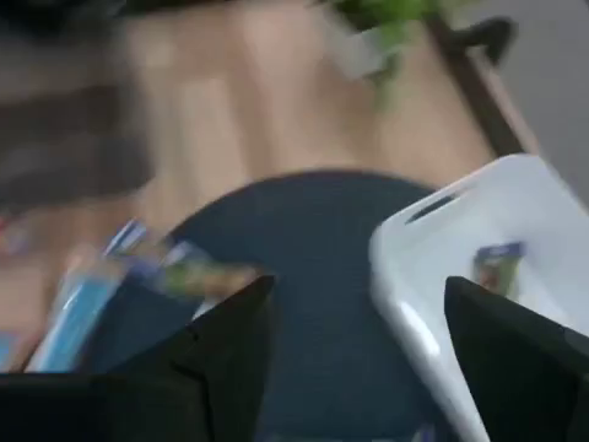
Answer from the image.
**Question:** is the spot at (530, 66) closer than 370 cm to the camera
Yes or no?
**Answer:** yes

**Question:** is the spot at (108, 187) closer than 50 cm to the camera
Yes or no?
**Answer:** yes

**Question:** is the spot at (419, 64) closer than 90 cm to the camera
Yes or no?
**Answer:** yes

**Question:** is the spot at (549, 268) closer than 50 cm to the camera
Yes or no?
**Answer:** yes

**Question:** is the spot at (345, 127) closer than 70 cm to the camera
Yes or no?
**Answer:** yes

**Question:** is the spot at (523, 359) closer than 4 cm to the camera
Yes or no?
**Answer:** no

